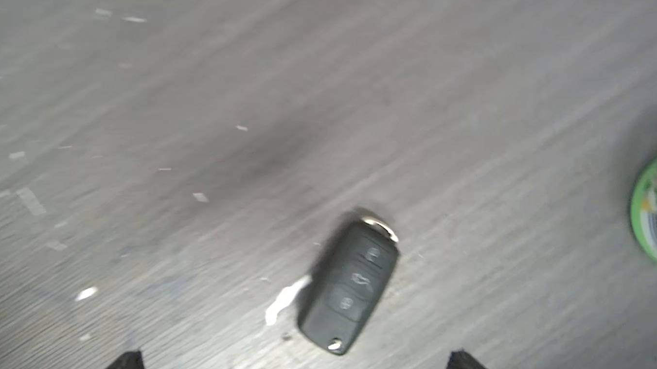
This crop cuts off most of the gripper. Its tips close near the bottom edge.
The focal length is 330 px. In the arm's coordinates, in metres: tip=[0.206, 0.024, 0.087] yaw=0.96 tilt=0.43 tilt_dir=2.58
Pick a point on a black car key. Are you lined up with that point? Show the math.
Black car key: at (349, 282)
Where the gripper would land: (310, 274)
Offset right in the picture ≈ 0.020 m
Offset up in the picture ≈ -0.001 m
Picture right, in the arm's axes = (cos(yaw), sin(yaw)) = (cos(0.96), sin(0.96)) = (0.574, 0.819)
Picture up, in the arm's axes = (-sin(yaw), cos(yaw)) = (-0.819, 0.574)
Move = offset right × picture right + offset up × picture up = 0.020 × (0.574, 0.819) + (-0.001) × (-0.819, 0.574) = (0.012, 0.016) m
New position = tip + move = (0.206, 0.024) + (0.012, 0.016) = (0.218, 0.040) m
Length of the move = √(0.012² + 0.016²) = 0.02000 m
Lined up (within 0.02 m)? 0.02000 ≥ 0.02, so no
